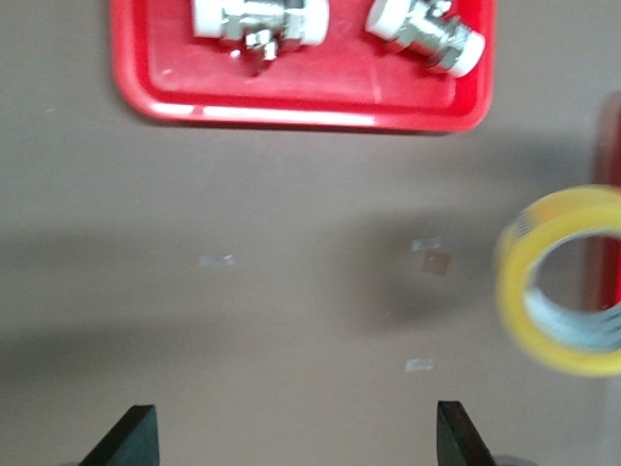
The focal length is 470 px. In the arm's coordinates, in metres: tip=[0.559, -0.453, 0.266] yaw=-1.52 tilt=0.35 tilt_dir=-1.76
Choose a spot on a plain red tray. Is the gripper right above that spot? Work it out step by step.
Plain red tray: at (348, 82)
Where the gripper would land: (213, 256)
Gap right in the picture ≈ 0.131 m
Gap up in the picture ≈ 0.152 m
Picture right, in the arm's axes = (cos(yaw), sin(yaw)) = (cos(-1.52), sin(-1.52)) = (0.051, -0.999)
Picture up, in the arm's axes = (-sin(yaw), cos(yaw)) = (0.999, 0.051)
Move = gap right × picture right + gap up × picture up = 0.131 × (0.051, -0.999) + 0.152 × (0.999, 0.051) = (0.159, -0.123) m
New position = tip + move = (0.559, -0.453) + (0.159, -0.123) = (0.718, -0.576) m
Length of the move = √(0.159² + (-0.123)²) = 0.201 m
Lined up (within 0.02 m)? 0.201 ≥ 0.02, so no
